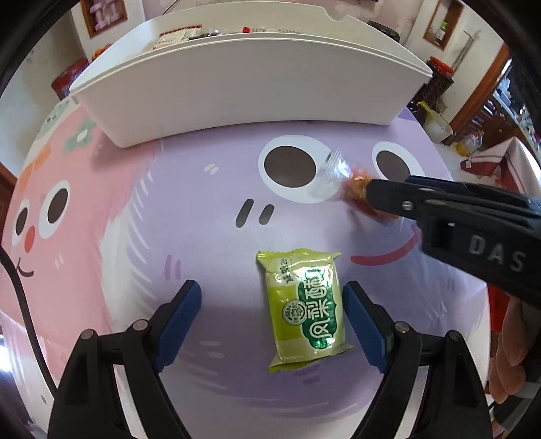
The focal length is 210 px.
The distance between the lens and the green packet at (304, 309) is 4.1 inches.
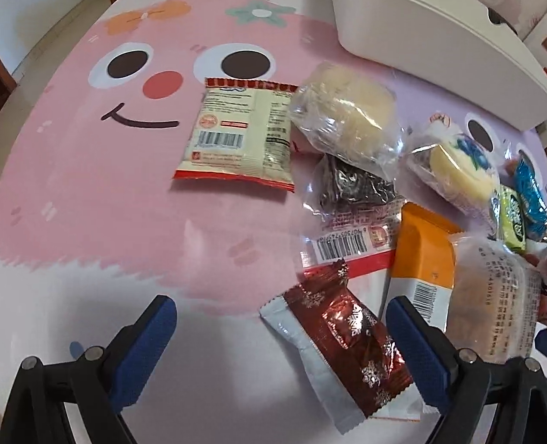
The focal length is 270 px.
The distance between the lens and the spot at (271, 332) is 5.3 inches.
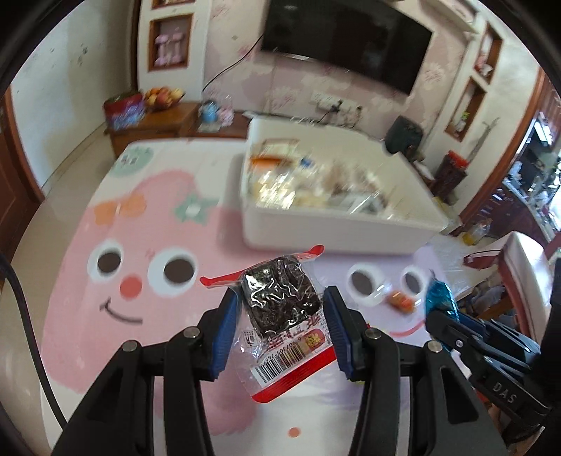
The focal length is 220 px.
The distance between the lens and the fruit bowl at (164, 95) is 35.1 inches.
